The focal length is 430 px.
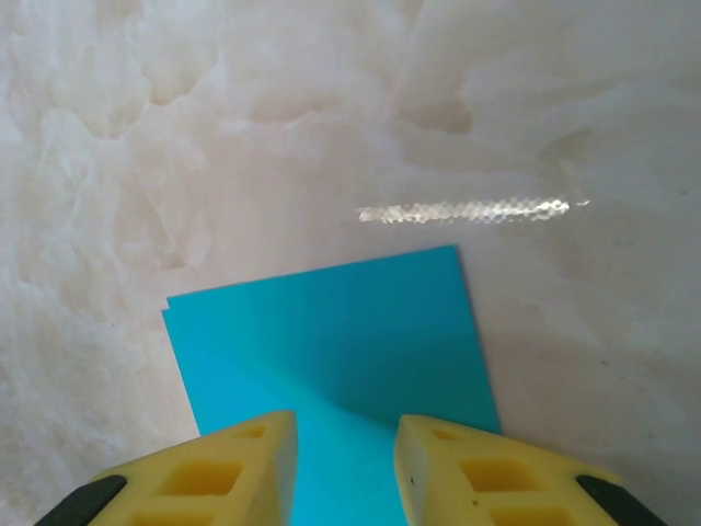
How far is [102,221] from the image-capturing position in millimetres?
140

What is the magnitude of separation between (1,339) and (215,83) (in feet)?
0.657

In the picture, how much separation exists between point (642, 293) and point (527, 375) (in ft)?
0.075

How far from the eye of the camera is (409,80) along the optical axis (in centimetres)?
7.6

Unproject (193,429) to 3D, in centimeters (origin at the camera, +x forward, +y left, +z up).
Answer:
(13.6, 5.0, -5.1)

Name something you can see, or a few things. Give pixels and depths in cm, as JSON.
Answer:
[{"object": "paper", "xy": [340, 341], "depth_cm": 9.6}]

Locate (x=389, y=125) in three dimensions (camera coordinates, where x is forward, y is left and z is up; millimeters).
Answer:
(79, -7, 26)

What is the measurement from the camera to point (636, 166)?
2.39 inches

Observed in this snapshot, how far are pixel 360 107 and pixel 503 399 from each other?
0.198 feet

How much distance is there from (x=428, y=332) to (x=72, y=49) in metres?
0.134

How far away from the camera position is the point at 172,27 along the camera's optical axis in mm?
104

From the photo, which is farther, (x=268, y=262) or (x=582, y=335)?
(x=268, y=262)

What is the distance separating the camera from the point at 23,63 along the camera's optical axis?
0.146m

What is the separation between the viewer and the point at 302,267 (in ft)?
0.320

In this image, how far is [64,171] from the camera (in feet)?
0.481

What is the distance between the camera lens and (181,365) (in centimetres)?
13.2

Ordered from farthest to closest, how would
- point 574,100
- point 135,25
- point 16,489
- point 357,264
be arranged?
point 16,489 > point 135,25 > point 357,264 > point 574,100

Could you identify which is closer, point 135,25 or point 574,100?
point 574,100
